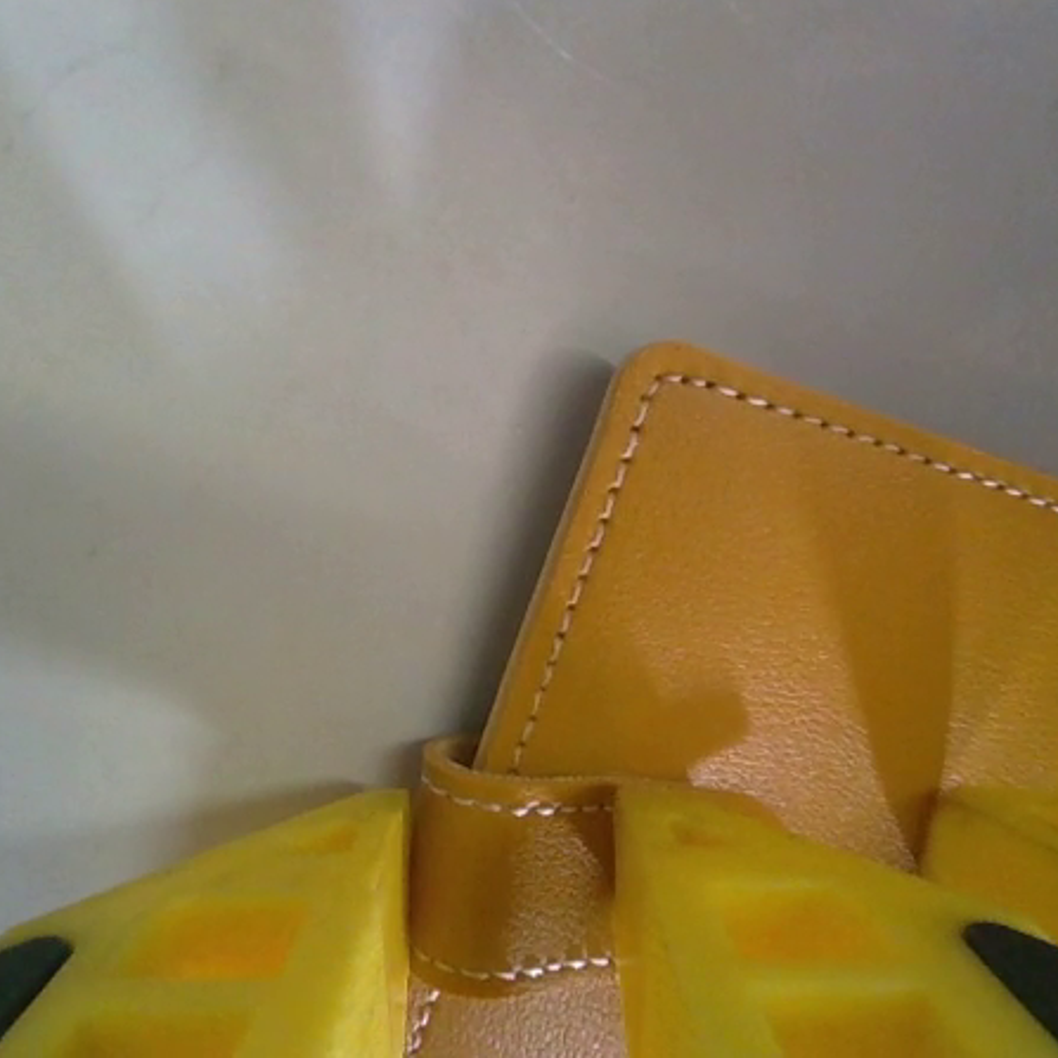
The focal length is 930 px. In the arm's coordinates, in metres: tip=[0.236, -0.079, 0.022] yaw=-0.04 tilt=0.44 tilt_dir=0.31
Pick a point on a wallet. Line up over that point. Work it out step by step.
Wallet: pixel (829, 609)
Spot straight below the gripper: (513, 834)
Gap right in the image ≈ 0.032 m
Gap up in the image ≈ 0.021 m
Image right, in the arm's axes = (cos(yaw), sin(yaw)) = (cos(-0.04), sin(-0.04)) = (0.999, -0.040)
Image up, in the arm's axes = (-sin(yaw), cos(yaw)) = (0.040, 0.999)
Move = gap right × image right + gap up × image up = 0.032 × (0.999, -0.040) + 0.021 × (0.040, 0.999) = (0.033, 0.020) m
Target = tip + move = (0.236, -0.079) + (0.033, 0.020) = (0.269, -0.059) m
Distance to move = √(0.033² + 0.020²) = 0.039 m
Already lined up (within 0.02 m)? 0.039 ≥ 0.02, so no
